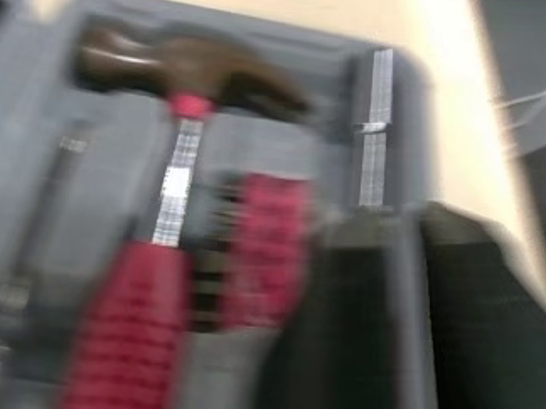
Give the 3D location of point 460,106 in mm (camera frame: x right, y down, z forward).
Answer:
(67, -35, 230)

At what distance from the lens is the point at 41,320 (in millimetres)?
154

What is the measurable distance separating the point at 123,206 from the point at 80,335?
0.04 metres

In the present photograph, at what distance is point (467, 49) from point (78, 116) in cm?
14.9

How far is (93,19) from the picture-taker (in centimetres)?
20.6

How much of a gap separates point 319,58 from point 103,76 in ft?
0.22

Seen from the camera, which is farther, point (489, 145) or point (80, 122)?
point (489, 145)

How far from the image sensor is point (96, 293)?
0.16 meters

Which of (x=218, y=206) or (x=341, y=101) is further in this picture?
(x=341, y=101)

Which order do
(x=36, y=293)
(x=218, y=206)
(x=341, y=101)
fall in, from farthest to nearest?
(x=341, y=101) → (x=218, y=206) → (x=36, y=293)

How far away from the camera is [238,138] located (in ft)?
0.62

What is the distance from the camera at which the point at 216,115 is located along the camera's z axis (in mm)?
194

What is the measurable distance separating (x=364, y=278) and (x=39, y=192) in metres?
0.12

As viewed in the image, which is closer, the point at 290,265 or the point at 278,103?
the point at 290,265

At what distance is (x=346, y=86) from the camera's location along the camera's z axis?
21.3cm

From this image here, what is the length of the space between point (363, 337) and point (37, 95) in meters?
0.14

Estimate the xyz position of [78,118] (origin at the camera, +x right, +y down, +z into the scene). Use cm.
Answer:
(-5.2, -2.4, 18.5)

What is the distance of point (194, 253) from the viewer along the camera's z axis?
169mm

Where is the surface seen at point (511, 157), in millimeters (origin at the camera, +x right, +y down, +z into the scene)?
(82, -16, 221)

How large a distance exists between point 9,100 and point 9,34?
25 millimetres

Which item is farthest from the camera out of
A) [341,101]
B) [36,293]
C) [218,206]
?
[341,101]

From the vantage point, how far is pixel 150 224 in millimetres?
171

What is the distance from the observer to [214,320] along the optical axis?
0.16 meters
